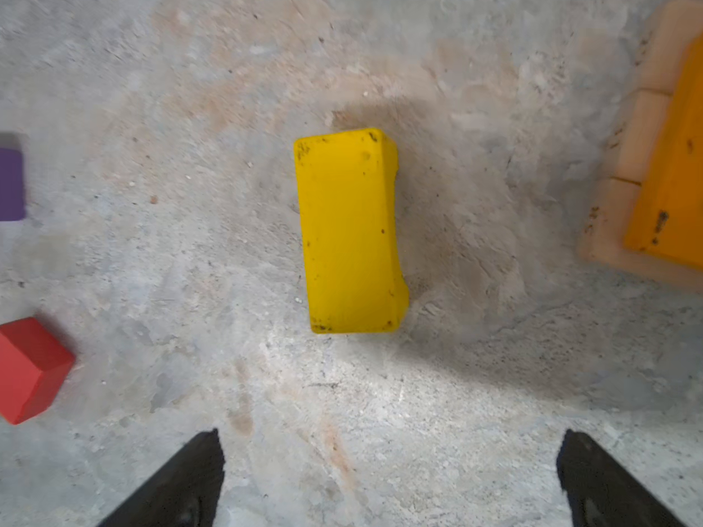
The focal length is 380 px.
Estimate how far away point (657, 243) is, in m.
0.100
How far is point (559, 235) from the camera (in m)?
0.132
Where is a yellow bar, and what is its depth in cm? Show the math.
Location: (350, 231)
Endpoints: (301, 237), (395, 228)
Span in pixels = √((395 - 301)² + (237 - 228)²) = 94 px
True span ≈ 3.1 cm
Distance from the camera = focal length × true span / span in pixels = 380 × 3.1 / 94 = 12.5 cm
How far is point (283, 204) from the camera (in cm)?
15.2
